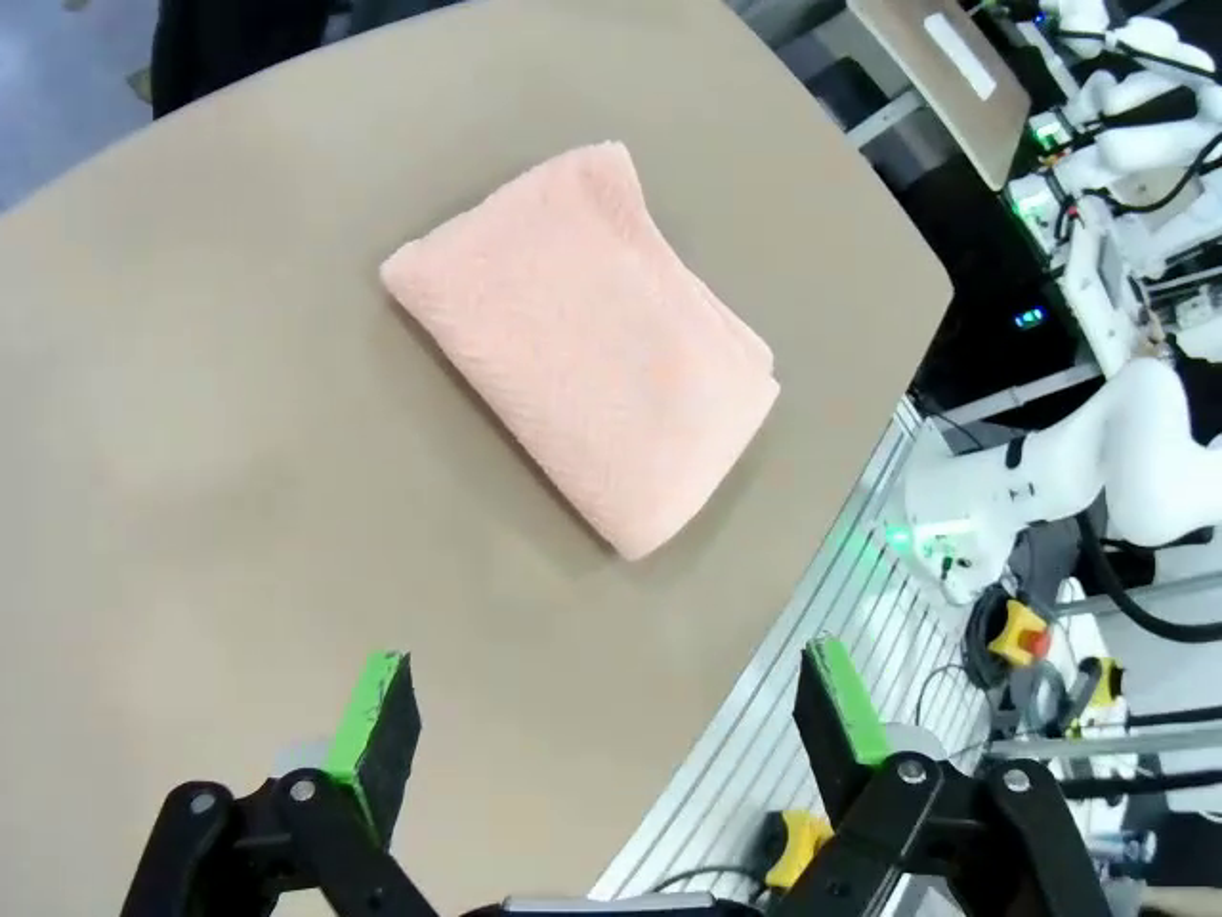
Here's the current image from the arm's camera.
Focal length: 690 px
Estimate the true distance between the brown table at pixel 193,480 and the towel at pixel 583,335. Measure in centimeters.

Estimated: 25.9 centimeters.

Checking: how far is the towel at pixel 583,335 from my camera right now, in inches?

Around 17.6 inches.

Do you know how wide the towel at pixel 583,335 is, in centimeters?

Close to 24.5 centimeters.

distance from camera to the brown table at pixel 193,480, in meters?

Its depth is about 0.346 meters.

